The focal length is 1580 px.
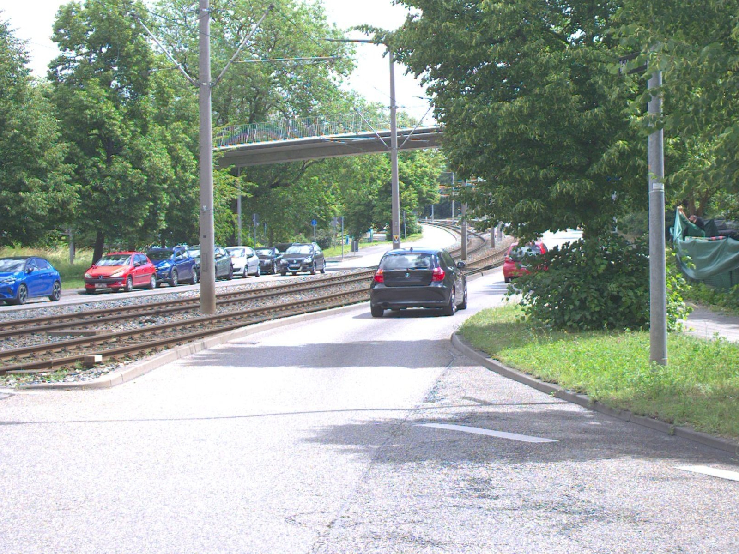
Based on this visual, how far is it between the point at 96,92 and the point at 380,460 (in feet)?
185

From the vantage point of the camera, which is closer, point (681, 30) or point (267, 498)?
point (267, 498)

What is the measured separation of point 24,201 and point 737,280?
30.5m

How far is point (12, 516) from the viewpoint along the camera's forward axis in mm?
8922

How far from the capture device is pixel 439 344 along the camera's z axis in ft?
78.9

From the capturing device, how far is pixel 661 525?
8.60 meters

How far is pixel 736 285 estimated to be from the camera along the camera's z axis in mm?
29163

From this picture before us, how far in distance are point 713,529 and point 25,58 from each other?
49.8m

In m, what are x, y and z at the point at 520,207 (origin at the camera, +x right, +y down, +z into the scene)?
(2.12, -0.96, 22.23)

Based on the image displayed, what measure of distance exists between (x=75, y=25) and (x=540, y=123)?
46990 mm

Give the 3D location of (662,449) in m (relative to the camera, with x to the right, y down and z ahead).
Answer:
(2.21, 1.30, 11.91)

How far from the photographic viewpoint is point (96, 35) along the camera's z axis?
65.3m

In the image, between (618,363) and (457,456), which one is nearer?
(457,456)

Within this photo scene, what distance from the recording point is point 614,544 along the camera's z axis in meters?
8.09

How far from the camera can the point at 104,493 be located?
9830 millimetres

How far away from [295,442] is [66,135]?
147 ft

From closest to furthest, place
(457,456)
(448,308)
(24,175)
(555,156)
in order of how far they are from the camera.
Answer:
(457,456) < (555,156) < (448,308) < (24,175)

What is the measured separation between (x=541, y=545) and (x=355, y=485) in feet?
6.91

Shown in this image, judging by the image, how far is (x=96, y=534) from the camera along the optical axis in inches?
334

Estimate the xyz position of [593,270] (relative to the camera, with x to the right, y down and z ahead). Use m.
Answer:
(3.10, -0.09, 21.92)

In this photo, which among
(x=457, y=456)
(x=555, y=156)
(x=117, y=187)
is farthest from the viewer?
(x=117, y=187)

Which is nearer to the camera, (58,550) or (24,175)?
(58,550)

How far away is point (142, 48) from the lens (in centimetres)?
6483
